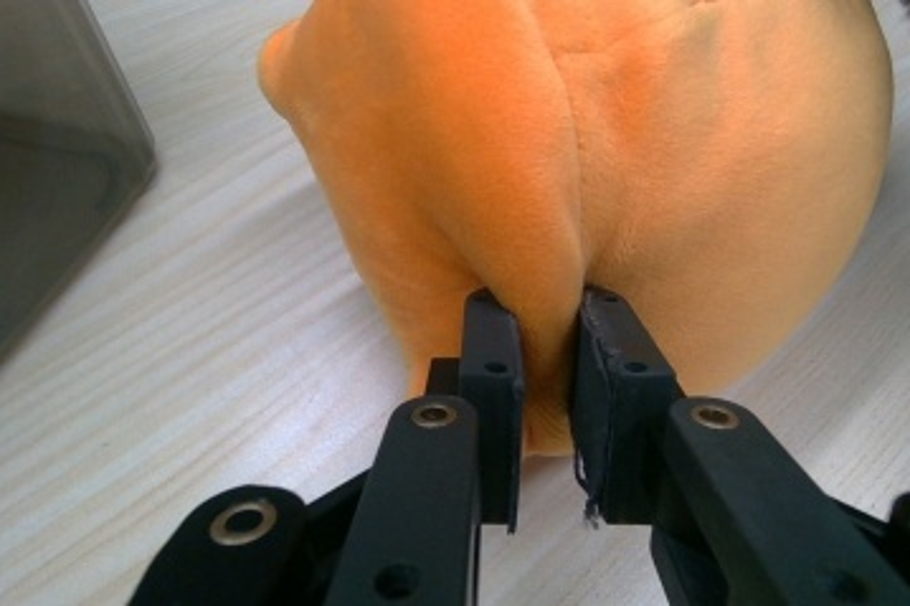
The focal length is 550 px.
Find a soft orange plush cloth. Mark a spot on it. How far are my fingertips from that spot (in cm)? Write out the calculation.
Where the fingertips would meet: at (541, 340), depth ≈ 11.4 cm
Soft orange plush cloth: at (627, 145), depth ≈ 11.3 cm
Forward = object depth − fingertip depth = 11.3 − 11.4 = -0.1 cm
Right of the fingertips ≈ 1.8 cm
Down from the fingertips ≈ -4.0 cm
Distance = √(forward² + right² + down²) = √((-0.1)² + 1.8² + (-4.0)²) = 4.4 cm
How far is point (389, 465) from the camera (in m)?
0.062
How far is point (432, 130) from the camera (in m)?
0.084
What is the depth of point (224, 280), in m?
0.178
